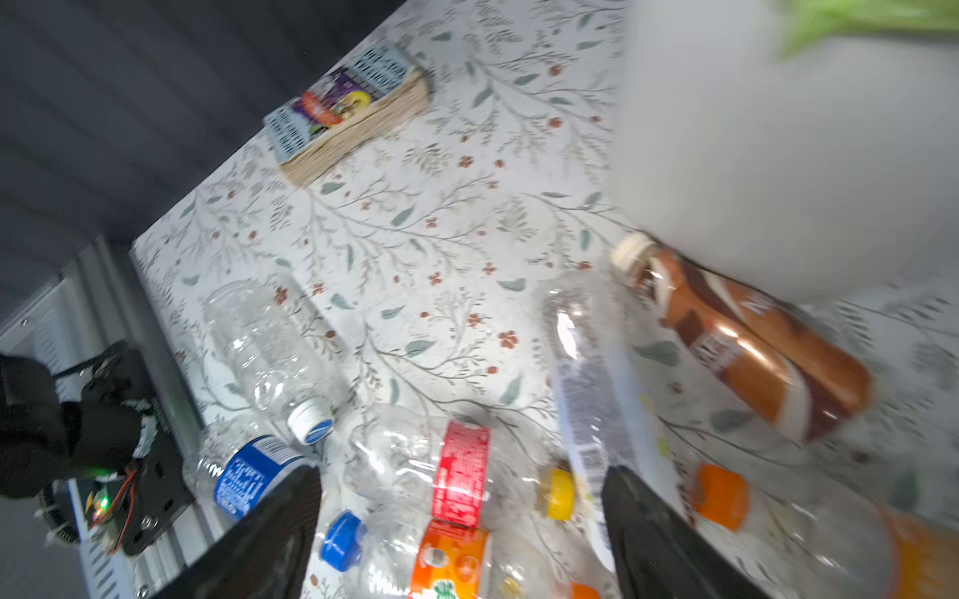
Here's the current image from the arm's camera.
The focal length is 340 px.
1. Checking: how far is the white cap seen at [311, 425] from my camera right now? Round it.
27 cm.
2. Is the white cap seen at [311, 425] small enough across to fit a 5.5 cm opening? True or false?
True.
